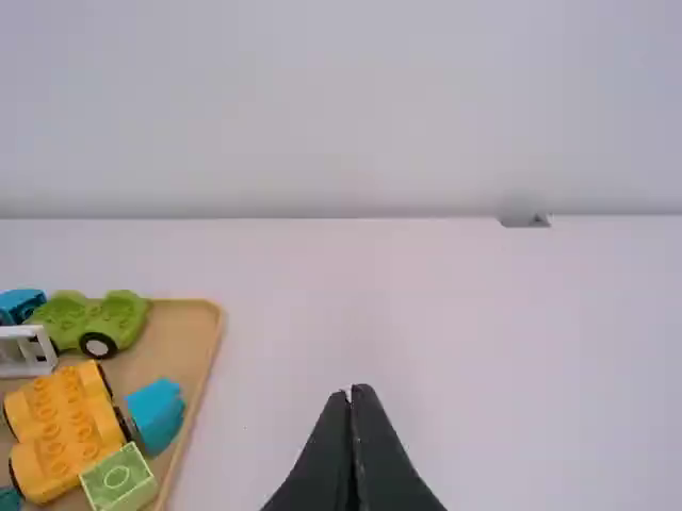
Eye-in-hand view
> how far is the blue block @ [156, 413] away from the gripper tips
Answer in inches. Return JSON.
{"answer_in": 8.9}
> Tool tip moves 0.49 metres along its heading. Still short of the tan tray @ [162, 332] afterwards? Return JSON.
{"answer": false}
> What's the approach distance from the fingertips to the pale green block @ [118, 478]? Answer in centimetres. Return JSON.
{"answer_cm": 9.1}
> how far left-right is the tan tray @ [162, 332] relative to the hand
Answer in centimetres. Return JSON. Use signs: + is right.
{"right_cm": -17.0}
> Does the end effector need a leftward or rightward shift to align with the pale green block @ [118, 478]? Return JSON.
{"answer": "left"}
